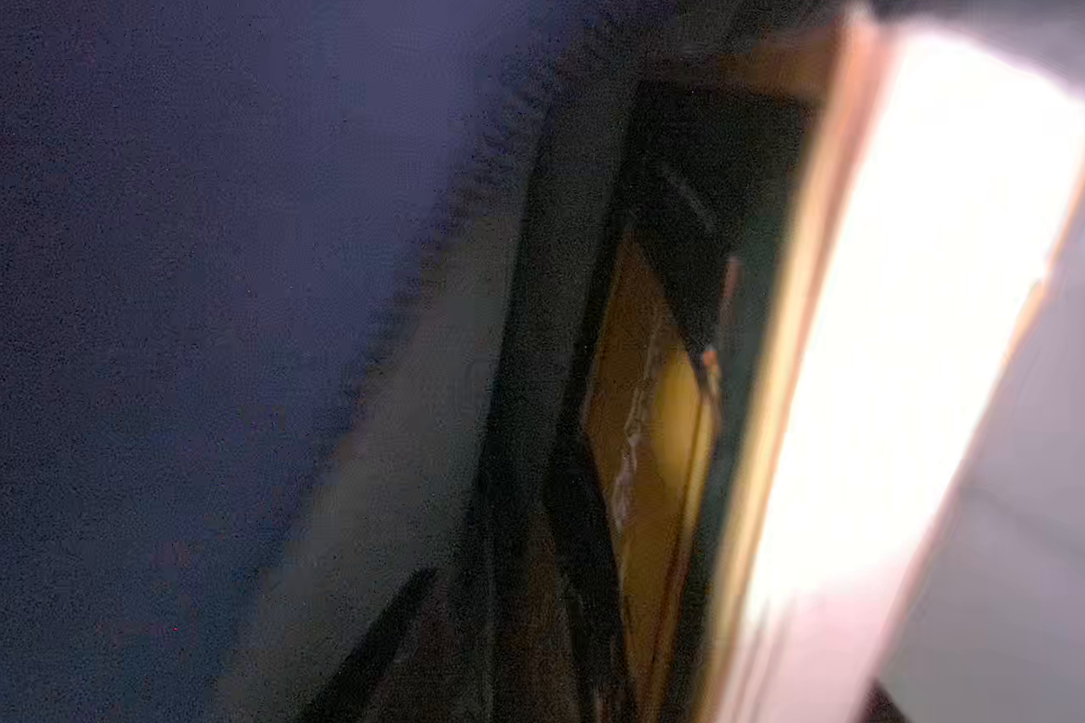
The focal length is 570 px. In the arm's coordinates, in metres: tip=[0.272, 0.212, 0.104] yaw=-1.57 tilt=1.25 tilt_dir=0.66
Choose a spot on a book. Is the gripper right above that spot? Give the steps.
Book: pixel (914, 310)
Where the gripper would land: (593, 601)
Error right in the picture ≈ 0.065 m
Error up in the picture ≈ 0.028 m
Picture right, in the arm's axes = (cos(yaw), sin(yaw)) = (cos(-1.57), sin(-1.57)) = (0.001, -1.000)
Picture up, in the arm's axes = (-sin(yaw), cos(yaw)) = (1.000, 0.001)
Move = error right × picture right + error up × picture up = 0.065 × (0.001, -1.000) + 0.028 × (1.000, 0.001) = (0.028, -0.065) m
New position = tip + move = (0.272, 0.212) + (0.028, -0.065) = (0.300, 0.147) m
Length of the move = √(0.028² + (-0.065)²) = 0.071 m
Lined up (within 0.02 m)? 0.071 ≥ 0.02, so no
